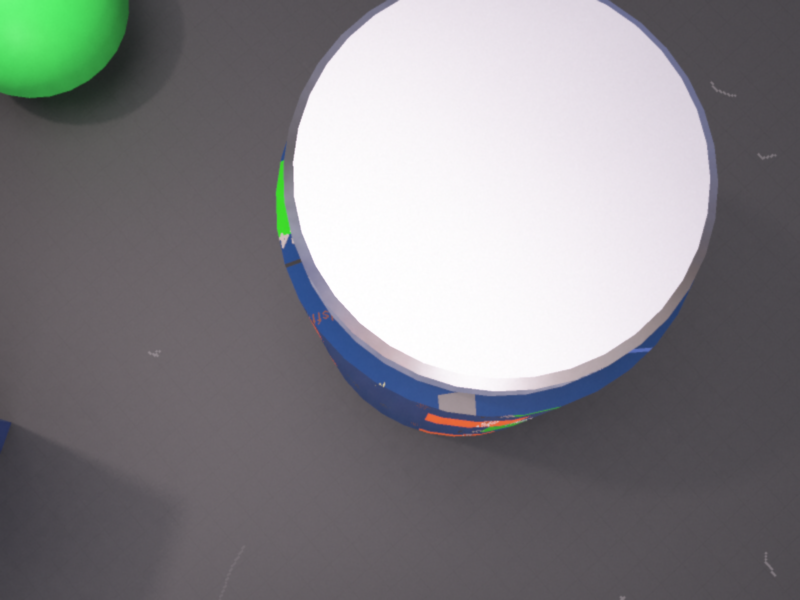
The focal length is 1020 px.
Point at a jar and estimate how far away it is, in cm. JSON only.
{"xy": [493, 205], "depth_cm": 17.6}
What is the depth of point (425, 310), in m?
0.173
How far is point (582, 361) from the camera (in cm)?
17.2
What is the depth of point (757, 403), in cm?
30.1
